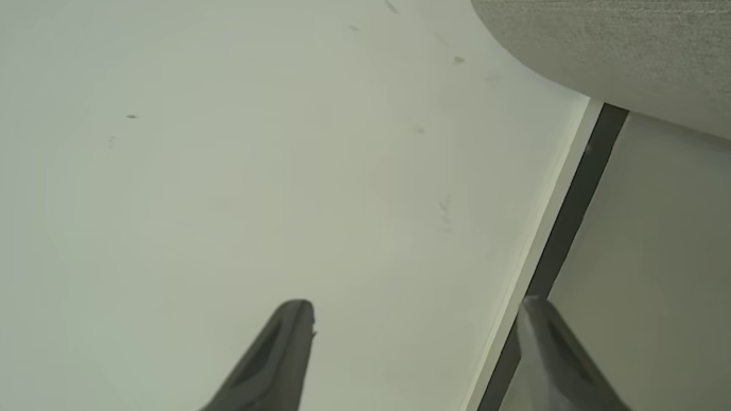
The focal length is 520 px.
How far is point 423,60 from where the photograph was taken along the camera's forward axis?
0.63m

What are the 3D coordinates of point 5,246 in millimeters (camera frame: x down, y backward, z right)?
(51, -644, -414)

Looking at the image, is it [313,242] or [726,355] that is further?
[313,242]

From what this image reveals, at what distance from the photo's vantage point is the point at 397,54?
62.4 cm

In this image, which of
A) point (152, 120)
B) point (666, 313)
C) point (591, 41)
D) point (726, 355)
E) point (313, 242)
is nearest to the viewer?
point (591, 41)

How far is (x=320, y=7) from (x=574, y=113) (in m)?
0.33

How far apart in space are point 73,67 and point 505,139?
0.49m

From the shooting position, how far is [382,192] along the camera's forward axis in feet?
2.22

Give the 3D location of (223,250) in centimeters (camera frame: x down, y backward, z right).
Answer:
(5.9, -67.9, -17.7)

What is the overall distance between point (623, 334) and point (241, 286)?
1.650 feet

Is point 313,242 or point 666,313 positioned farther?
point 313,242

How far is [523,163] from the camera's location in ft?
2.24

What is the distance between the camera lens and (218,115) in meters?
0.63

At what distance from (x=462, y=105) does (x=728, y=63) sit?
1.450ft

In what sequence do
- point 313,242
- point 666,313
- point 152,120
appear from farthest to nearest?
point 313,242, point 152,120, point 666,313

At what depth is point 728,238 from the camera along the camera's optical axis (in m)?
0.49

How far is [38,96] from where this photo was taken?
598 mm

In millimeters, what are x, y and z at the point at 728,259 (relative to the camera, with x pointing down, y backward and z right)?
(51, -488, 378)

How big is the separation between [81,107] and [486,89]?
1.477 feet

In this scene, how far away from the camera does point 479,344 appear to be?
779 millimetres

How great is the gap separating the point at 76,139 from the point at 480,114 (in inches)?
18.01

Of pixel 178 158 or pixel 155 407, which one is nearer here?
pixel 178 158

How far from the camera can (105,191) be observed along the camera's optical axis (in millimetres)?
640
